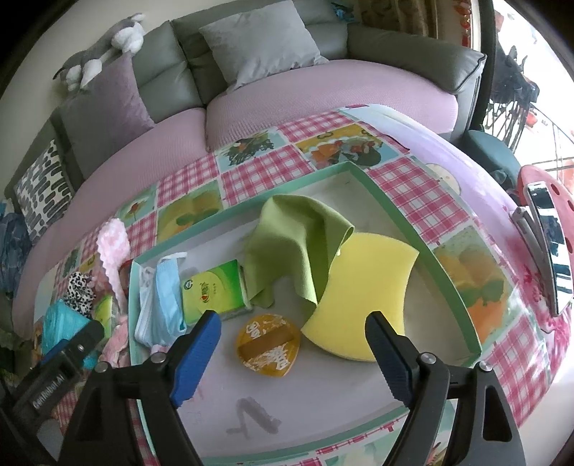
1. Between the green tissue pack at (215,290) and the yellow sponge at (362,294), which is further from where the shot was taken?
The green tissue pack sits farther back.
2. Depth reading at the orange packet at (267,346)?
Somewhere near 0.157 meters.
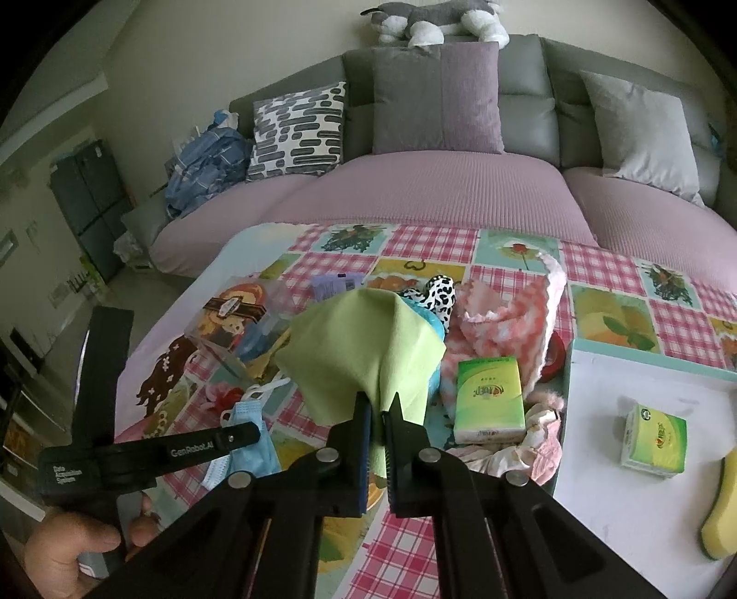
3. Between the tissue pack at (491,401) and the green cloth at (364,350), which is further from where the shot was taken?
The tissue pack sits farther back.
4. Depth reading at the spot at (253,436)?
Somewhere near 0.183 meters.
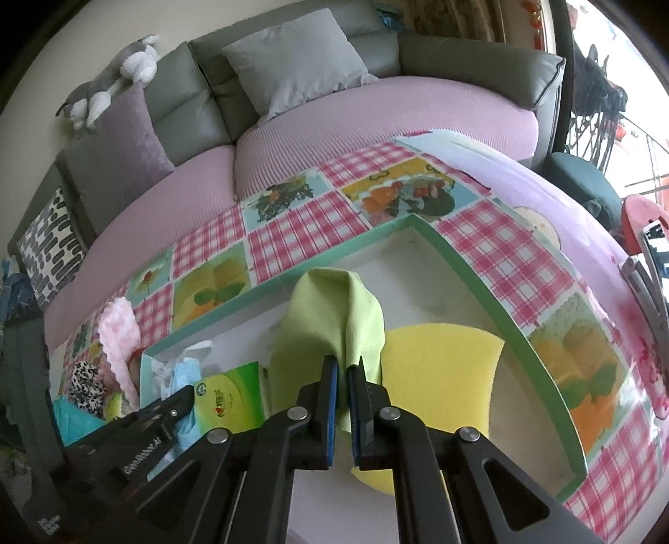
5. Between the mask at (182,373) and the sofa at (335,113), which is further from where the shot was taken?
The sofa sits farther back.
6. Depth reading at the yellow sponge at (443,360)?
Somewhere near 0.125 meters.
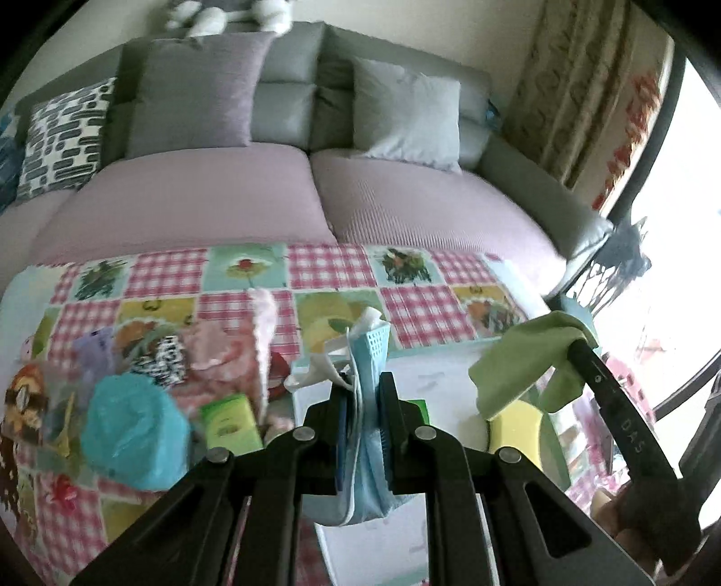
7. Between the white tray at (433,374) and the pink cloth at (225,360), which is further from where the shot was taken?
The white tray sits farther back.
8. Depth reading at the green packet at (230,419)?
Somewhere near 0.203 meters.
